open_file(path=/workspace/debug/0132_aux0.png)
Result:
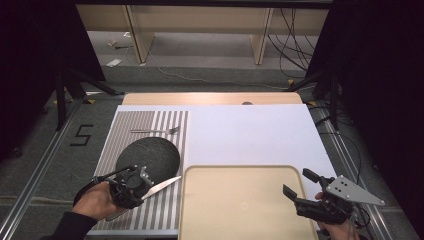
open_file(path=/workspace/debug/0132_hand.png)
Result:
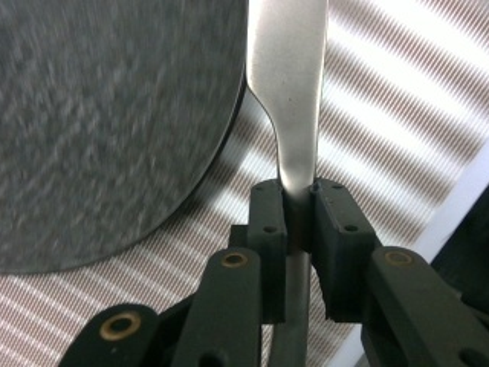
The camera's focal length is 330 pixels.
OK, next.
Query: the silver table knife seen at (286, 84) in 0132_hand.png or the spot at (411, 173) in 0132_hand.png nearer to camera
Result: silver table knife seen at (286, 84) in 0132_hand.png
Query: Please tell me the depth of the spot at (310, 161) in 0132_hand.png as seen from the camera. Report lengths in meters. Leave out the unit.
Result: 0.090
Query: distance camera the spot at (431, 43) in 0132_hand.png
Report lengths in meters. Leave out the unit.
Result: 0.142
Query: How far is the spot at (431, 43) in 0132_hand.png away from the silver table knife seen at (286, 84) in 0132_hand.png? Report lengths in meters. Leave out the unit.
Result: 0.098
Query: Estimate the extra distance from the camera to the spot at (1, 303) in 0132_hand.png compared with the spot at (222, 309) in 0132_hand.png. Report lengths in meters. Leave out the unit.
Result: 0.136
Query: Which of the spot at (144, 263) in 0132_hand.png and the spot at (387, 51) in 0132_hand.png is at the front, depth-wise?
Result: spot at (387, 51) in 0132_hand.png
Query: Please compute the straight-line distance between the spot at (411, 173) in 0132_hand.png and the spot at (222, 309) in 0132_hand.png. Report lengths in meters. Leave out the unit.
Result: 0.131
